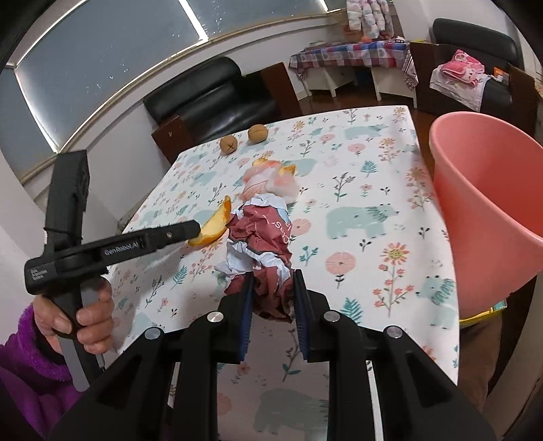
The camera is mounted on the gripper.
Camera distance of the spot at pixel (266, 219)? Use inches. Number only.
4.8
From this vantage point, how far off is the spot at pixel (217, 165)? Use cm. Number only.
36.5
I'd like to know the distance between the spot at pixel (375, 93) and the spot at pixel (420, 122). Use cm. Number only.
76.5
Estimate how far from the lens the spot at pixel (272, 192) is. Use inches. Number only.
7.5
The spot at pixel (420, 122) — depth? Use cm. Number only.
100.2
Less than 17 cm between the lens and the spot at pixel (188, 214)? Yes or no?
No.
